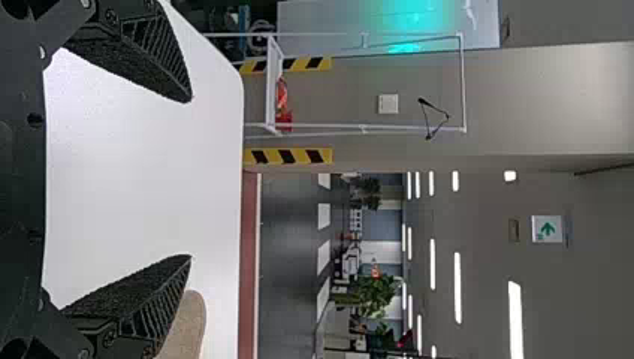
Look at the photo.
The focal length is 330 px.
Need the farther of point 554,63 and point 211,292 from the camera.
point 554,63
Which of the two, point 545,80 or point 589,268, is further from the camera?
point 589,268
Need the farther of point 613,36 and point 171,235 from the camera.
point 613,36
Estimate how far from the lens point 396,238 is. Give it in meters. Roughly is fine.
roughly 12.9 m
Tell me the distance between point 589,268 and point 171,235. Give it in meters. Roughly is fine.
roughly 3.1 m
